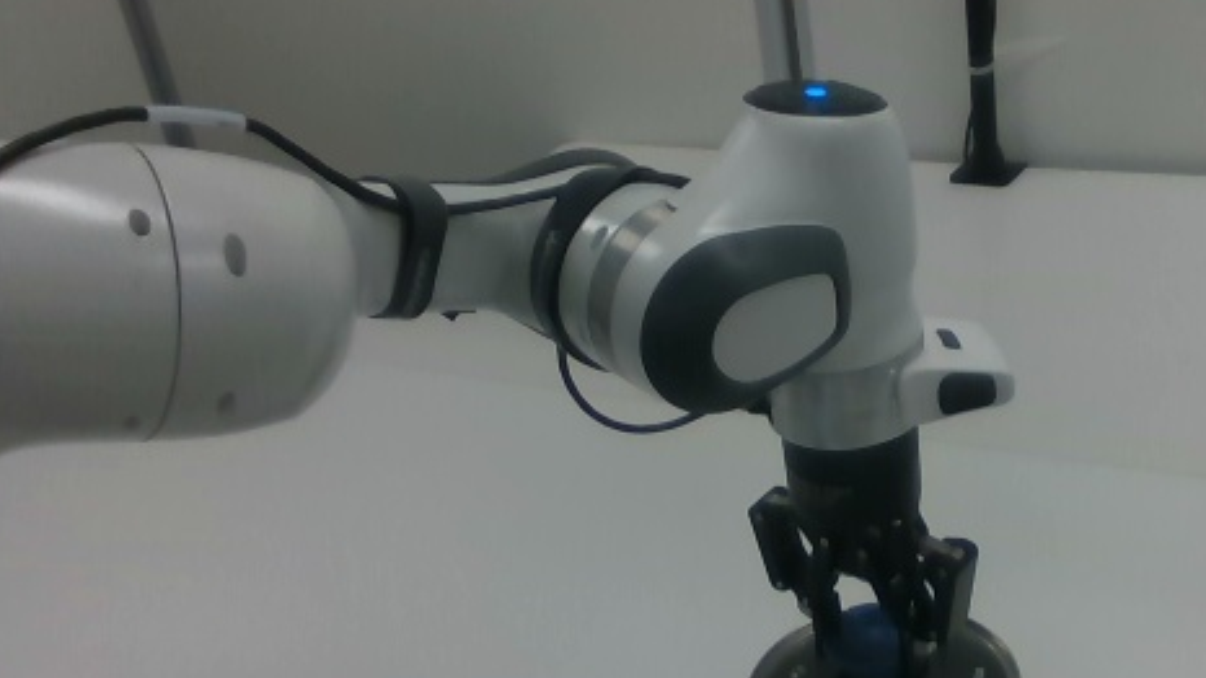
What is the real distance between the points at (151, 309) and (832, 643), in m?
0.51
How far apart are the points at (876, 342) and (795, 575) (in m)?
0.20
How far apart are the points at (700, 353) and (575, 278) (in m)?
0.08
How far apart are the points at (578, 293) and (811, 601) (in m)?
0.27
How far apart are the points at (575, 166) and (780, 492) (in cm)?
24.0
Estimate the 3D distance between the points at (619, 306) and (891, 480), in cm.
19.7
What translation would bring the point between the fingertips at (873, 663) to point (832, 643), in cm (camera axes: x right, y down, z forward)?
-2.4, -1.2, 0.8
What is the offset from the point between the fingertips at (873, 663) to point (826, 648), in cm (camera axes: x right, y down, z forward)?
-2.8, -0.9, 0.4
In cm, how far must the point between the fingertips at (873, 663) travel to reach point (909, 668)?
3.9
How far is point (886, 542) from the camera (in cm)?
86.5
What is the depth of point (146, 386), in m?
0.55
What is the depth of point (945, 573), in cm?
84.7
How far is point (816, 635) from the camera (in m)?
0.94
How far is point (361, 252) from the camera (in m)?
0.69
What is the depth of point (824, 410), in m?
0.80
